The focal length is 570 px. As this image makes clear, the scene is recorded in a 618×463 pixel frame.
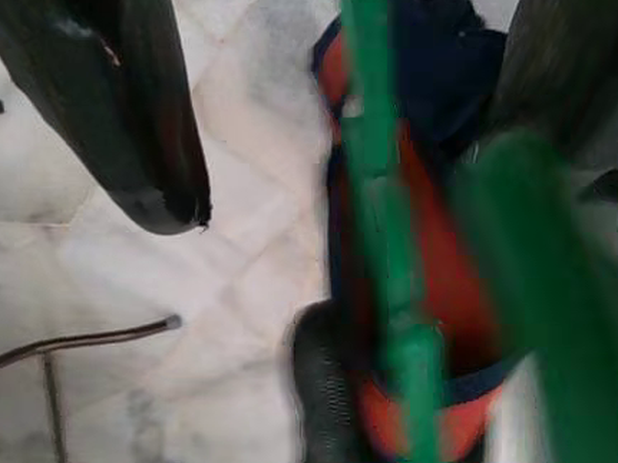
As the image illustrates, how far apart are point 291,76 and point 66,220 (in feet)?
1.576

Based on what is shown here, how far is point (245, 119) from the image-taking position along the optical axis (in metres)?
0.868

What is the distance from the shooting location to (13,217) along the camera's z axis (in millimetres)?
1023

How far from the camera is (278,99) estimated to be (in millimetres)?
846

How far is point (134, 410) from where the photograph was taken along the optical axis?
1179mm

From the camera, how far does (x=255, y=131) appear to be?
0.871 meters

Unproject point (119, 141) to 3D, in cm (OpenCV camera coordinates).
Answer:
(-2.3, -1.1, 6.9)

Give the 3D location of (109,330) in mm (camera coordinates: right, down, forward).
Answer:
(-388, 193, 1097)

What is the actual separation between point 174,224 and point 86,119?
27 millimetres

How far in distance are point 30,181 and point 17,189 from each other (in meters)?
0.035

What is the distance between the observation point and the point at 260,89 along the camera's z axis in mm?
846

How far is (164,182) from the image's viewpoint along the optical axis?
3.09 inches

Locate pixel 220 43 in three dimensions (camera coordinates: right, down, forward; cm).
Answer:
(-12.7, -26.8, 83.3)

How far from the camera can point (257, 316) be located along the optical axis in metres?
1.010

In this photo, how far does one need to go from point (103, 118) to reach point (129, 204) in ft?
0.063

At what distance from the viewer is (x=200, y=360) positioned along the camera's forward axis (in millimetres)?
1079
